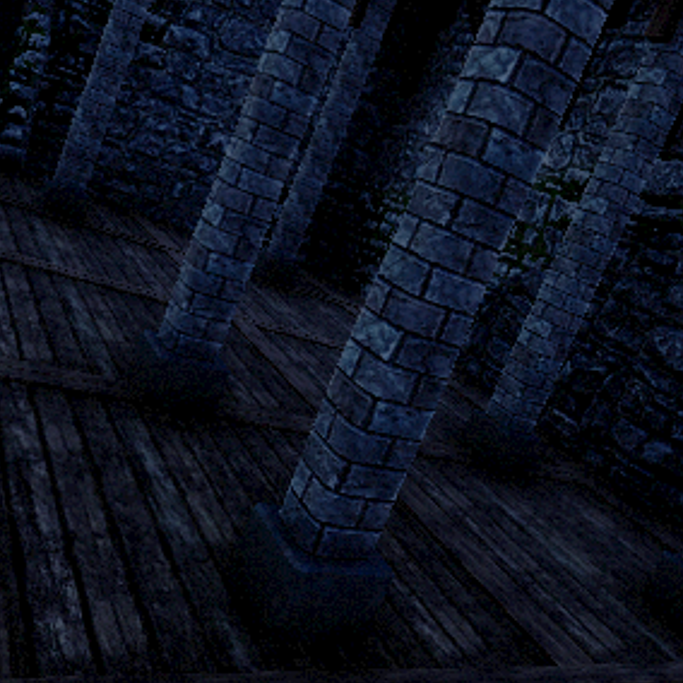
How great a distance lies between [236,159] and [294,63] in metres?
0.74

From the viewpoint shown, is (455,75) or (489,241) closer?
(489,241)

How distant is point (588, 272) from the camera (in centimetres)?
688

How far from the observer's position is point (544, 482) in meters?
7.41

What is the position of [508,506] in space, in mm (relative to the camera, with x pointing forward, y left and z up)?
(6309, -1404, -1358)

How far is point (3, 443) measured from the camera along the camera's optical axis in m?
4.22

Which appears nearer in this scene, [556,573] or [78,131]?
[556,573]

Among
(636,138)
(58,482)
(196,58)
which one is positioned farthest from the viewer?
(196,58)

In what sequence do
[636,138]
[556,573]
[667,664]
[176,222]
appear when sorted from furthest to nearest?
[176,222] → [636,138] → [556,573] → [667,664]

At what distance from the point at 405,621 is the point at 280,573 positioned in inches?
37.3

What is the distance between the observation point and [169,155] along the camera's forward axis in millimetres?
13780

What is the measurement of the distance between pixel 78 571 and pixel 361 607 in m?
1.24

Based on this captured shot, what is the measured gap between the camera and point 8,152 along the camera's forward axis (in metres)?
12.5

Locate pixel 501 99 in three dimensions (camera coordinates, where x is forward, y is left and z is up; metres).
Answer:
(3.02, -0.65, 0.97)

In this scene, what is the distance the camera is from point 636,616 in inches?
201

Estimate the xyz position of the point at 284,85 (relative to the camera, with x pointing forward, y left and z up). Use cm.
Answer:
(511, 36, 170)

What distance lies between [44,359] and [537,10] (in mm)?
4107

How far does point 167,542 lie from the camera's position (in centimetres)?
388

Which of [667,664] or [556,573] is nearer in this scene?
[667,664]

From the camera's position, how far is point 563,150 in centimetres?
1097

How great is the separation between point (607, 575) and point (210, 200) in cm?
398

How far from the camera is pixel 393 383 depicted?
326 cm

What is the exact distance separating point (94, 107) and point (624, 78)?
717cm
